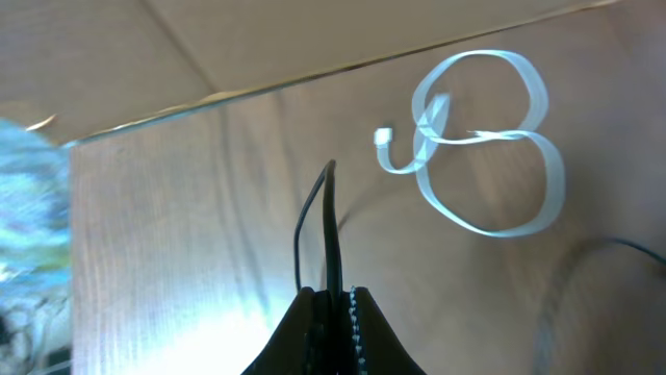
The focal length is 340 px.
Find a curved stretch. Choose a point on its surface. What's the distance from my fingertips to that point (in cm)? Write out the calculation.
Where the fingertips would meet: pixel (331, 307), depth ~ 9.5 cm
Curved stretch: pixel (431, 116), depth ~ 37.4 cm
Forward = object depth - fingertip depth = 37.4 - 9.5 = 27.9 cm
Right of the fingertips ~ 10.7 cm
Down from the fingertips ~ -11.3 cm
Distance = sqrt(forward**2 + right**2 + down**2) = sqrt(27.9**2 + 10.7**2 + (-11.3)**2) = 31.9 cm
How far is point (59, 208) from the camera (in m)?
0.611
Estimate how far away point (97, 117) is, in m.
0.381
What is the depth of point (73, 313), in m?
0.352
